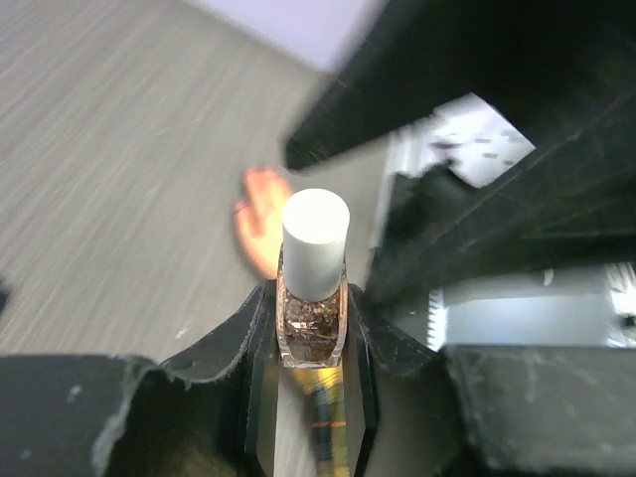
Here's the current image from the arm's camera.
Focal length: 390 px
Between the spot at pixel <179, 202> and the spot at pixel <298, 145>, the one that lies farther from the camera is the spot at pixel <179, 202>.
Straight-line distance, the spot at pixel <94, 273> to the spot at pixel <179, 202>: 12.4 centimetres.
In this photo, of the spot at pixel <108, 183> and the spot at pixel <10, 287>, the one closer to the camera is the spot at pixel <10, 287>.
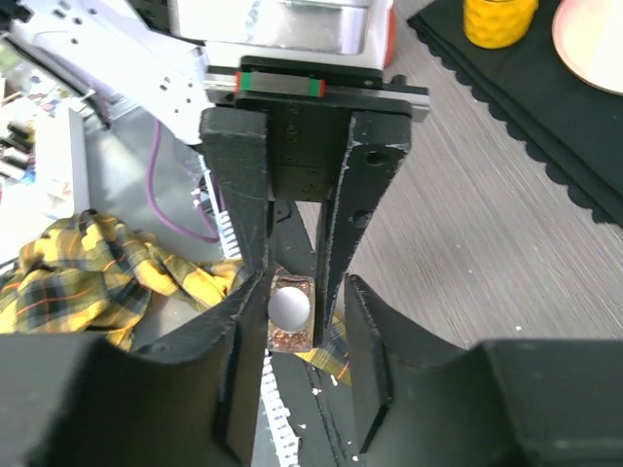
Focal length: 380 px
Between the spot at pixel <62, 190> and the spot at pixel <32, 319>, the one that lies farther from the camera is the spot at pixel <62, 190>.
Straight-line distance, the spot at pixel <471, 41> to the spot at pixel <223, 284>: 48.0 centimetres.
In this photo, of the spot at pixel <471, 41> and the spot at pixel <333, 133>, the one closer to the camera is the spot at pixel <333, 133>.
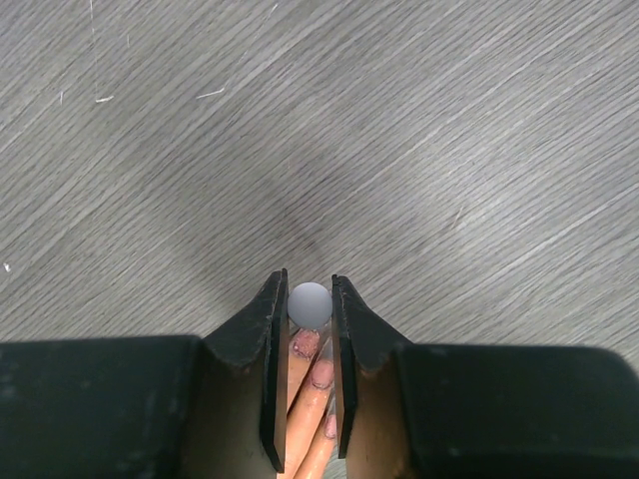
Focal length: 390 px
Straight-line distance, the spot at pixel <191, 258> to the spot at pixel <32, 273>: 7.9 centimetres.
